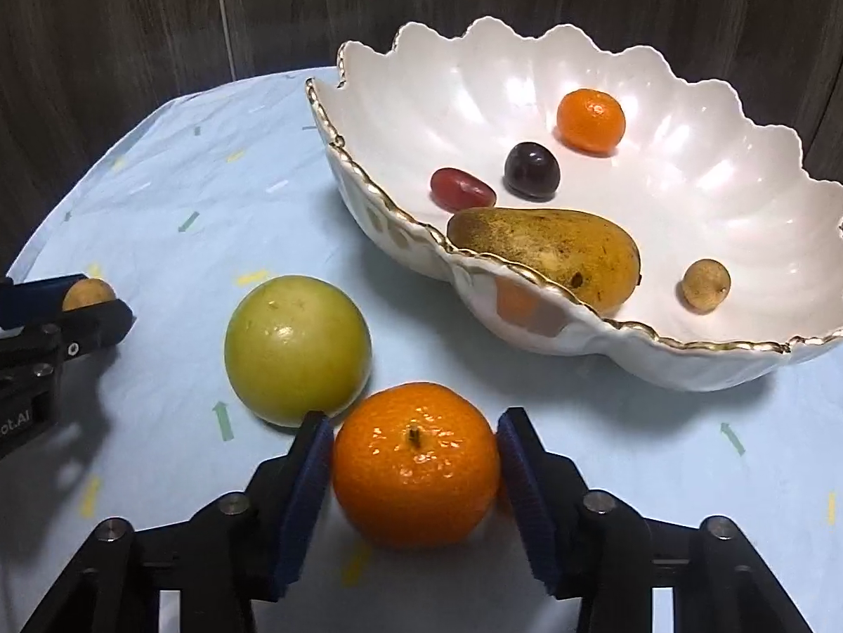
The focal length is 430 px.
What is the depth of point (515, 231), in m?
0.130
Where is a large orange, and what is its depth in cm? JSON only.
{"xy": [416, 465], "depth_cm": 9.7}
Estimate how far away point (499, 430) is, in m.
0.111
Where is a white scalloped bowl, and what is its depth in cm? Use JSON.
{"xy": [697, 182], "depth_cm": 22.7}
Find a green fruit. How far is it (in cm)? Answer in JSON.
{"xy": [296, 341], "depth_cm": 11.3}
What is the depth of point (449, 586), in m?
0.105
